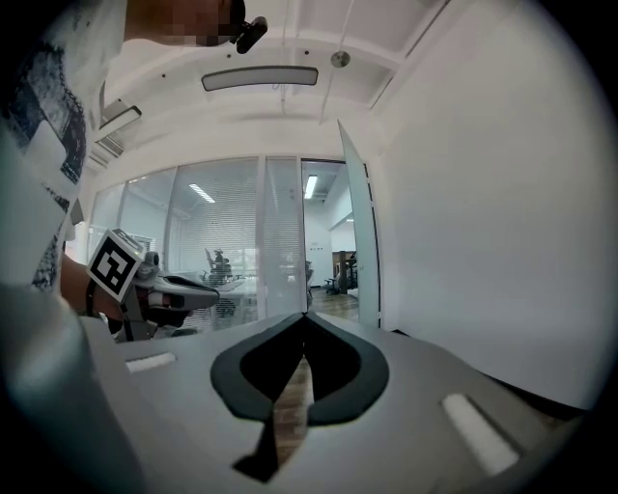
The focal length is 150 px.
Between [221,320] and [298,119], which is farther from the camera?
[298,119]

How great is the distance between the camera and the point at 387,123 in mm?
1456

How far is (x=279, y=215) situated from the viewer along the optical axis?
142.8 centimetres

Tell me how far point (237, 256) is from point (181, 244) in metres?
0.64

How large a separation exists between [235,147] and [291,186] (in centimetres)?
85.0

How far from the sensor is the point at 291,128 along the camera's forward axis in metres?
1.55

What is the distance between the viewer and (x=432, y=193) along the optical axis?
1044 millimetres

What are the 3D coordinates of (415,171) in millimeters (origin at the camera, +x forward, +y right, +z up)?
(1192, 1079, 713)

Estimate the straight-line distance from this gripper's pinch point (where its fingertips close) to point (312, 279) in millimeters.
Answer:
1359

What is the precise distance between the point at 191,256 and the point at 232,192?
2.525ft

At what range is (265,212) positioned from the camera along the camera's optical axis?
1407 mm

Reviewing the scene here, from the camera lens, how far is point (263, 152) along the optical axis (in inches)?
57.63

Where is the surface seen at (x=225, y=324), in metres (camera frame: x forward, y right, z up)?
(1.215, -0.814, -0.814)

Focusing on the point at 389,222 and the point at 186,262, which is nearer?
the point at 186,262

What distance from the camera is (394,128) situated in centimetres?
136.1

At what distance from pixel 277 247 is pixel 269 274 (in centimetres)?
26.9

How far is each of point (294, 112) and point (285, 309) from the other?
2416 millimetres

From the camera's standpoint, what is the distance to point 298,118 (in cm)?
158.8

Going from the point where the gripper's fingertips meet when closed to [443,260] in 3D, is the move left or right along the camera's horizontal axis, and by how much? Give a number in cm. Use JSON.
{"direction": "right", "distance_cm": 114.4}

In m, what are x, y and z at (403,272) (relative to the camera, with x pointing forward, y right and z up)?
(1.452, 1.059, -0.342)

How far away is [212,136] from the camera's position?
1.40m

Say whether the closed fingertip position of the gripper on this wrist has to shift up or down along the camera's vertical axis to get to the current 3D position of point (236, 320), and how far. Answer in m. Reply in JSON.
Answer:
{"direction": "down", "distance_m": 0.714}

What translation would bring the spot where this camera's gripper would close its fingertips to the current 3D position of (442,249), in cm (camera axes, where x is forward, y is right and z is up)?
(87.0, 113.9, -0.9)

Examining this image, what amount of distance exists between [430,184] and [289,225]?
4.574 feet
